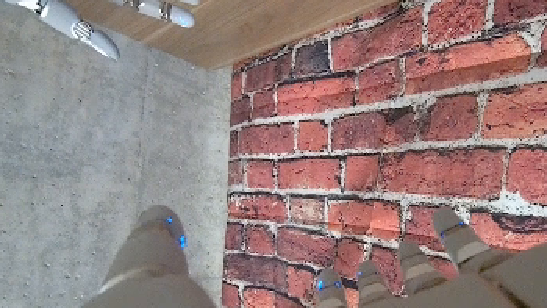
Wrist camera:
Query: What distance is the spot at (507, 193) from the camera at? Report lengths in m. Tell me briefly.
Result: Depth: 0.393 m.
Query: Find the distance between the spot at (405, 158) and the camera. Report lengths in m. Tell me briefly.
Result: 0.520 m from the camera.
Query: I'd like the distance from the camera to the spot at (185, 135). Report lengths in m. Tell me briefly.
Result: 0.942 m from the camera.
